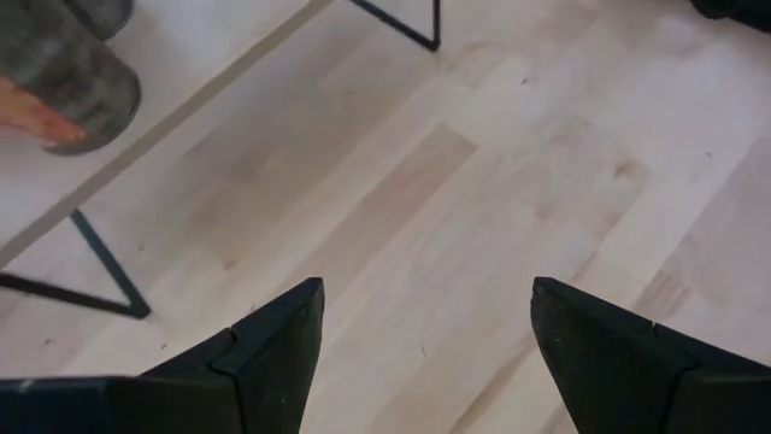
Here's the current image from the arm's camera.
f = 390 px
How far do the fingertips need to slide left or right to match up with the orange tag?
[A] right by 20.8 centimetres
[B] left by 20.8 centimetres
B
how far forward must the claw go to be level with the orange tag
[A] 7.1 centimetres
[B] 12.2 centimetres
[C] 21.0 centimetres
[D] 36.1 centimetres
B
